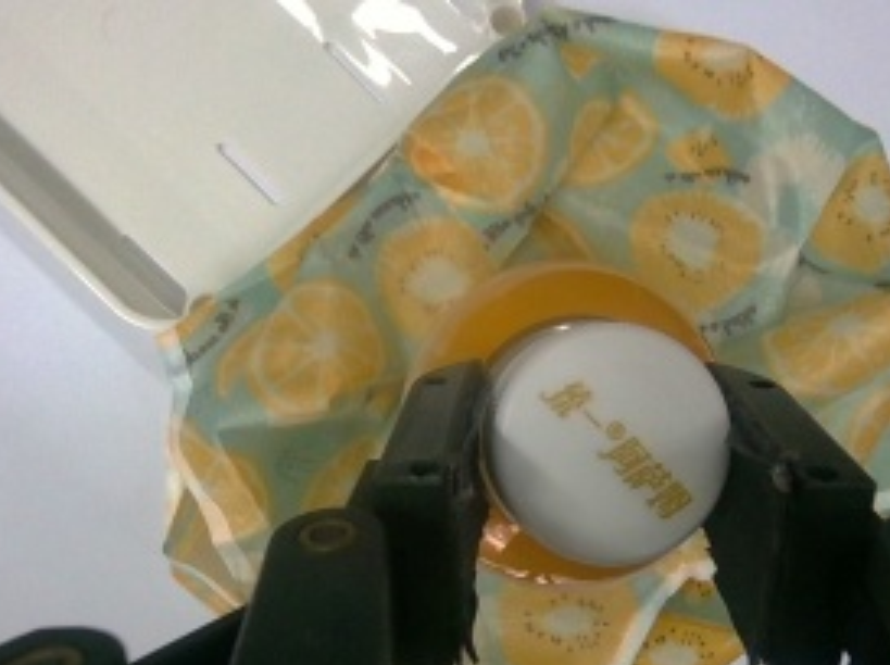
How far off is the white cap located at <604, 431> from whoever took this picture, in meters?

0.093 meters

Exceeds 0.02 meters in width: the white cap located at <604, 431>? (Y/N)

Y

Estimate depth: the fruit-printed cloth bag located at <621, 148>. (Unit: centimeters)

26.7 centimeters

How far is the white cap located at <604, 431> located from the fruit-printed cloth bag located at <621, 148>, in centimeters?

20.1 centimeters

